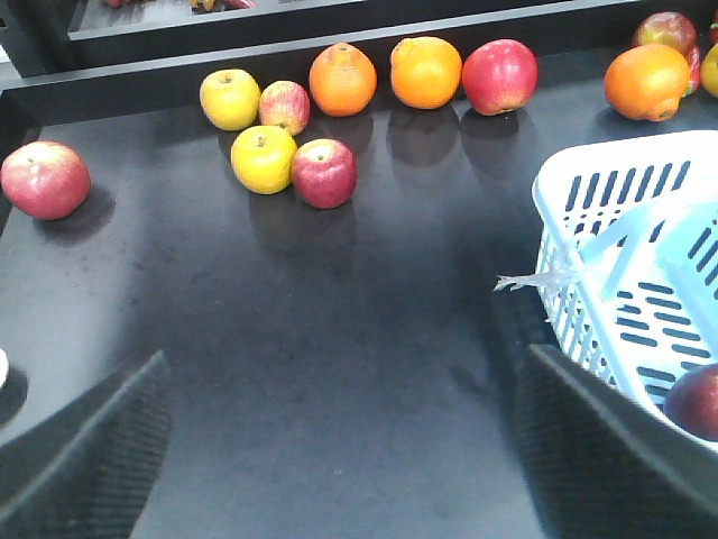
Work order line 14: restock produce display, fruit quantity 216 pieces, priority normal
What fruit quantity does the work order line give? 216 pieces
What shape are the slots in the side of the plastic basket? They are narrow and elongated with rounded ends.
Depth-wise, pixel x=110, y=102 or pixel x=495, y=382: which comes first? pixel x=495, y=382
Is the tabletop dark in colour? Yes, the tabletop is dark.
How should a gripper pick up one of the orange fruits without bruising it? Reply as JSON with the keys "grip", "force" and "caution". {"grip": "close around the widest part from both sides", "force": "gentle", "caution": "it is round and may roll if nudged"}
